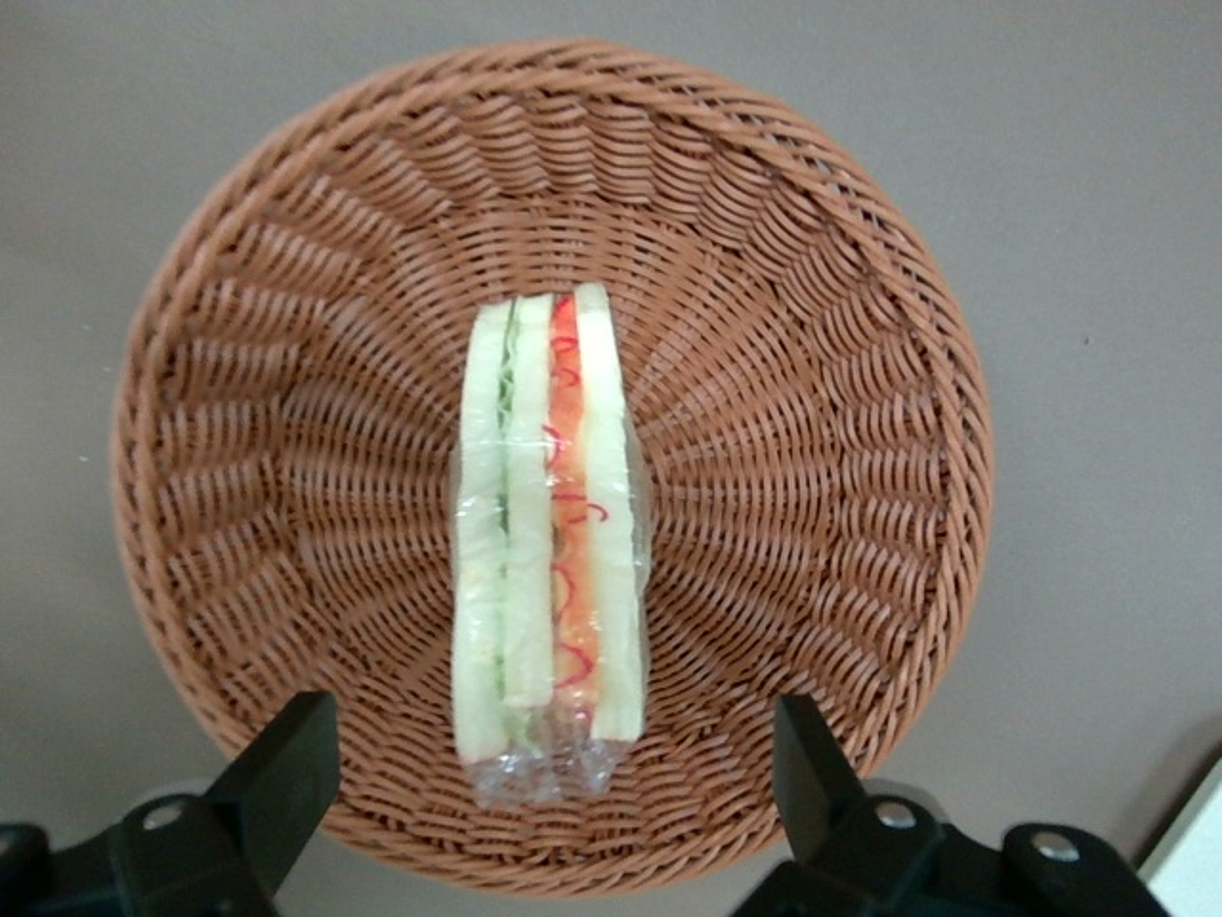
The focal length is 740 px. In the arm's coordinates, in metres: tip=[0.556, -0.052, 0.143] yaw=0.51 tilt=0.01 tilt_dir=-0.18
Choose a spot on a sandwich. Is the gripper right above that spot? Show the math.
Sandwich: at (545, 553)
Spot straight below the gripper: (566, 665)
Gap right in the picture ≈ -0.006 m
Gap up in the picture ≈ 0.023 m
Picture right, in the arm's axes = (cos(yaw), sin(yaw)) = (cos(0.51), sin(0.51)) = (0.873, 0.488)
Picture up, in the arm's axes = (-sin(yaw), cos(yaw)) = (-0.488, 0.873)
Move = gap right * picture right + gap up * picture up = -0.006 * (0.873, 0.488) + 0.023 * (-0.488, 0.873) = (-0.016, 0.017) m
New position = tip + move = (0.556, -0.052) + (-0.016, 0.017) = (0.540, -0.035) m
Length of the move = sqrt((-0.016)^2 + 0.017^2) = 0.023 m
Lined up (within 0.02 m)? 0.023 >= 0.02, so no
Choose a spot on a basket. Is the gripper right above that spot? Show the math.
Basket: at (823, 383)
Spot straight below the gripper: (566, 665)
Gap right in the picture ≈ 0.093 m
Gap up in the picture ≈ 0.062 m
Picture right, in the arm's axes = (cos(yaw), sin(yaw)) = (cos(0.51), sin(0.51)) = (0.873, 0.488)
Picture up, in the arm's axes = (-sin(yaw), cos(yaw)) = (-0.488, 0.873)
Move = gap right * picture right + gap up * picture up = 0.093 * (0.873, 0.488) + 0.062 * (-0.488, 0.873) = (0.051, 0.100) m
New position = tip + move = (0.556, -0.052) + (0.051, 0.100) = (0.607, 0.048) m
Length of the move = sqrt(0.051^2 + 0.100^2) = 0.112 m
Lined up (within 0.02 m)? 0.112 >= 0.02, so no
